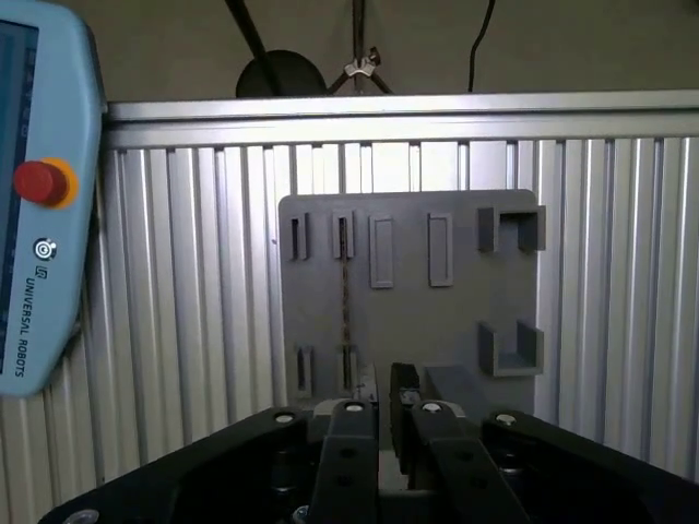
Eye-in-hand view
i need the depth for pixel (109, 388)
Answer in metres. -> Approximately 0.37 m.
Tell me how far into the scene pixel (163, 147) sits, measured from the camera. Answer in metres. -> Approximately 0.35 m.
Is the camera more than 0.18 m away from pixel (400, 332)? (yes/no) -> Yes.
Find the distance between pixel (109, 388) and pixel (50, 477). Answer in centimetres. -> Approximately 10 cm.
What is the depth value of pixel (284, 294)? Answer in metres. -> Approximately 0.35 m.
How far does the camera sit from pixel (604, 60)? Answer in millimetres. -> Approximately 1084 mm.
